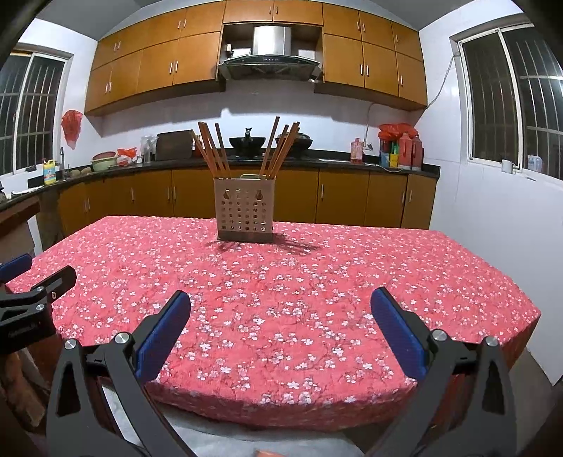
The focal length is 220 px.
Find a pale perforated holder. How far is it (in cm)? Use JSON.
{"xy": [245, 199], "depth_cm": 46.2}
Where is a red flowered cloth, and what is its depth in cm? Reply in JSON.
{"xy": [282, 343], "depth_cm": 22.6}
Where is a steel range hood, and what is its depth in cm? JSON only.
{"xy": [270, 60], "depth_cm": 138.0}
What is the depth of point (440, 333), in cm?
6.1
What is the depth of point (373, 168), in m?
1.590
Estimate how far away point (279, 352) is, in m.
0.214
